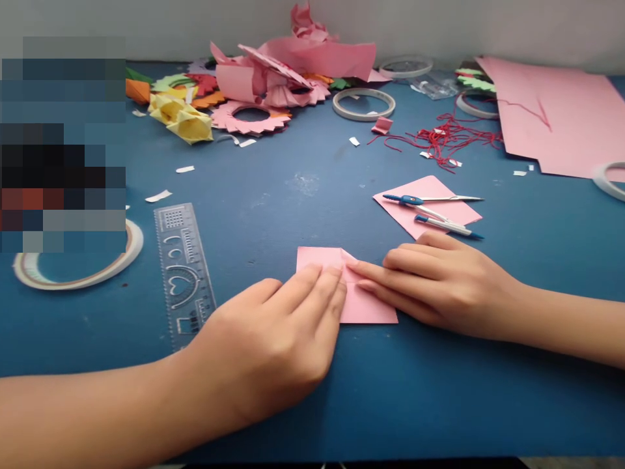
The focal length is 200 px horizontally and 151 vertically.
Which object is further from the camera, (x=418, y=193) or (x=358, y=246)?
(x=418, y=193)

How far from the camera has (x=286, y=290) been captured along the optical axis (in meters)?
0.123

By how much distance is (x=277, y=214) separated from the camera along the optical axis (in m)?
0.203

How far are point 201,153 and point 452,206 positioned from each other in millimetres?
290

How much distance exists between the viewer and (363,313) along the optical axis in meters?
0.162

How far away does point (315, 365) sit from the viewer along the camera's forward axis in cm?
9.3

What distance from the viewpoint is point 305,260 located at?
0.591ft

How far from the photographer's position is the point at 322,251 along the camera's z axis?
18.3 centimetres

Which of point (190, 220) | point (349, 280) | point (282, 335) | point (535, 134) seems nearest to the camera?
point (282, 335)

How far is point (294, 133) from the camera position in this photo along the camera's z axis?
25.9 cm

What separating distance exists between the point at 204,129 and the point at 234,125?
0.035 meters

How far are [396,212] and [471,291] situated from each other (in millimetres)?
116

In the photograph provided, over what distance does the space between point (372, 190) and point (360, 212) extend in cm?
3.8

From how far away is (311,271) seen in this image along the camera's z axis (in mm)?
150

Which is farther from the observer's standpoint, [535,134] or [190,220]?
[535,134]

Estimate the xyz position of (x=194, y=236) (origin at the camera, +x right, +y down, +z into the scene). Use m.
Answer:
(-0.108, 0.003, 0.191)

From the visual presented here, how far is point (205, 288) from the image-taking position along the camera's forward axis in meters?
0.169

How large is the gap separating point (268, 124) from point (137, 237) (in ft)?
0.717

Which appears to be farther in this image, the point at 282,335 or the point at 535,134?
the point at 535,134

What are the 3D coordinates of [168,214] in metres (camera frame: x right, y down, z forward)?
(-0.138, -0.026, 0.200)

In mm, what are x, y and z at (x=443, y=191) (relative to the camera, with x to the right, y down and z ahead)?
(142, -61, 215)

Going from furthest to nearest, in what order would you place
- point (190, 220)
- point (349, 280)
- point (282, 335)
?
point (190, 220)
point (349, 280)
point (282, 335)

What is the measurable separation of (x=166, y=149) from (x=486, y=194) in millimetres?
367
